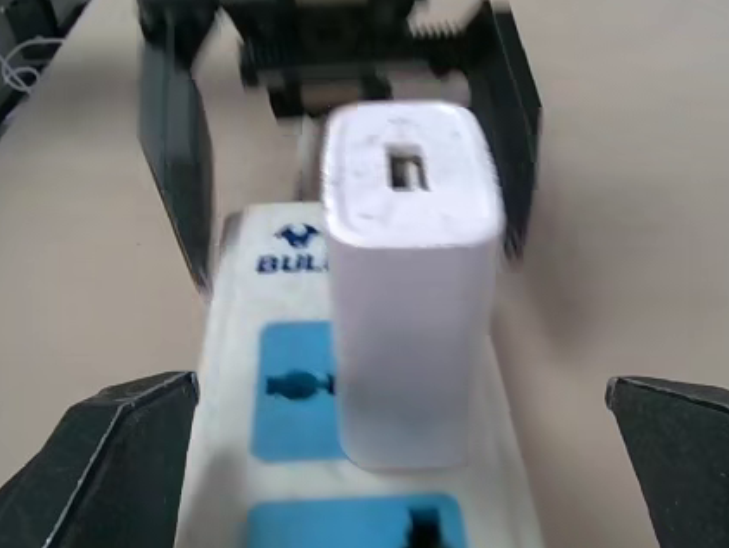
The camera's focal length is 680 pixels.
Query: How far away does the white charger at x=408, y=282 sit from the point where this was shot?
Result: Approx. 9.1 centimeters
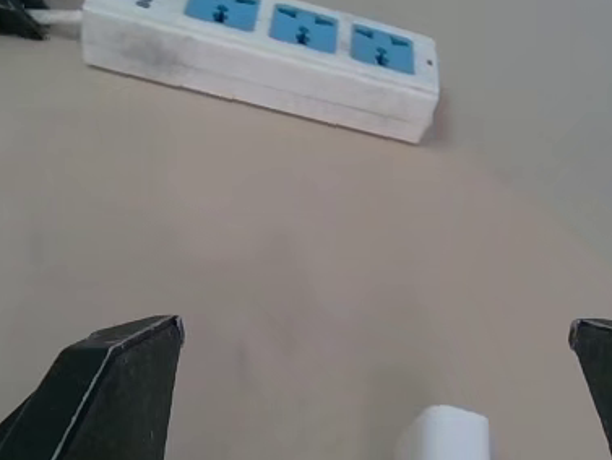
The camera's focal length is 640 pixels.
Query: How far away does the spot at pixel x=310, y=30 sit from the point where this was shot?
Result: Approx. 32.2 centimeters
